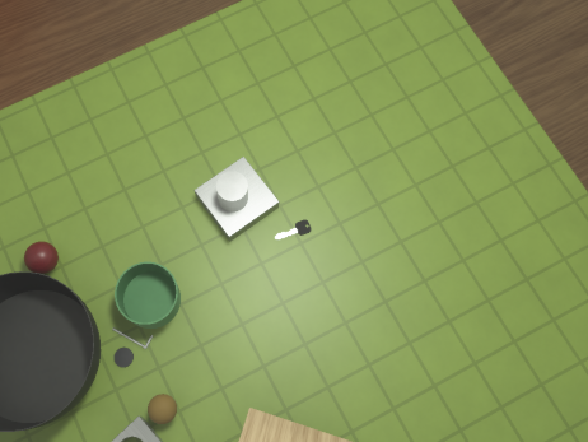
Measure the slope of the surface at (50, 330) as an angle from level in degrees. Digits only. 0
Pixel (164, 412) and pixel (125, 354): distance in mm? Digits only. 95
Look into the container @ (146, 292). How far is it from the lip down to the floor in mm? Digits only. 43
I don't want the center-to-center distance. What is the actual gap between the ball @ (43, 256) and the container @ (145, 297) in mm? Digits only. 91
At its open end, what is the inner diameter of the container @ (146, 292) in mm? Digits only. 73
